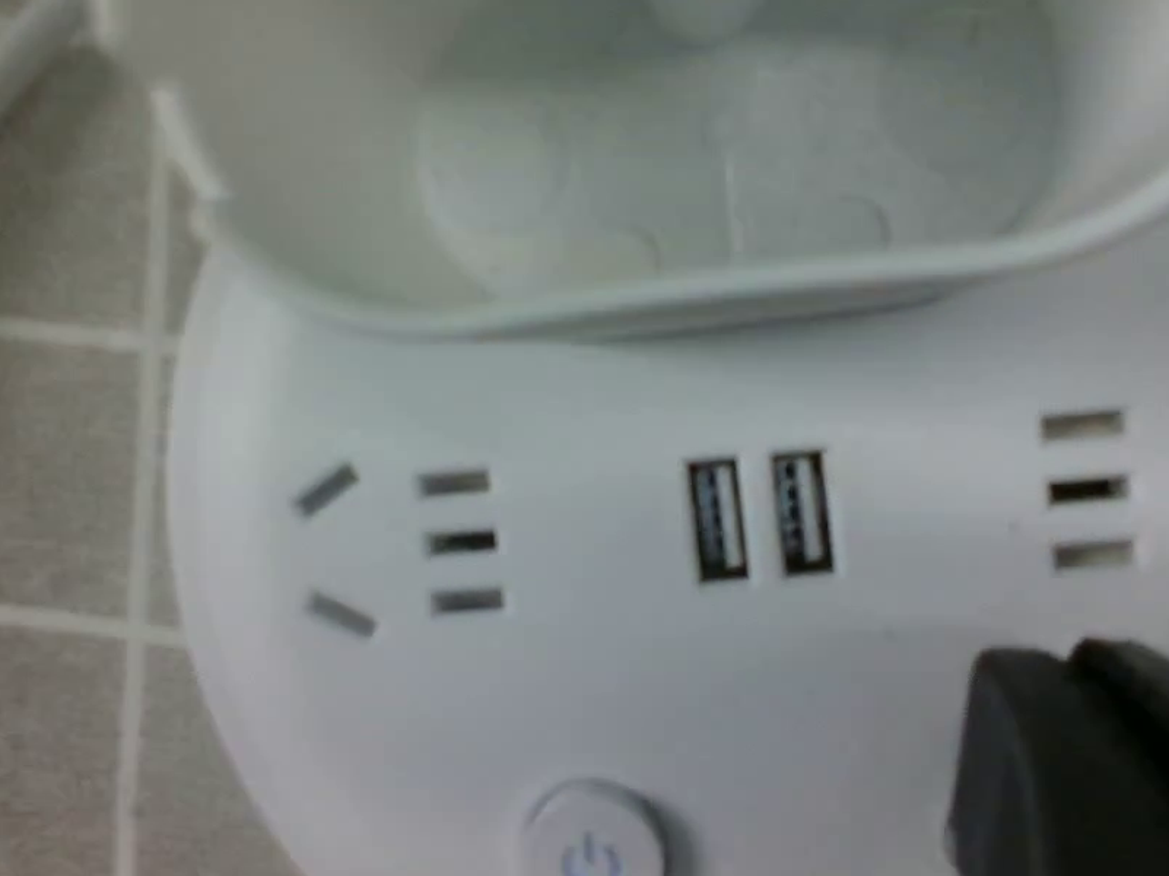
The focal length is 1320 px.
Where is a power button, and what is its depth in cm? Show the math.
Pixel: (593, 854)
Opposite edges: (523, 843), (661, 843)
Apparent span = 661 - 523 = 138 px
True span ≈ 1.4 cm
Depth = focal length · true span / apparent span = 1320 · 1.4 / 138 = 13.4 cm
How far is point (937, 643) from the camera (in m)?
0.131
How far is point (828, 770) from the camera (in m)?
0.134
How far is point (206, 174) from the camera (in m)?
0.087
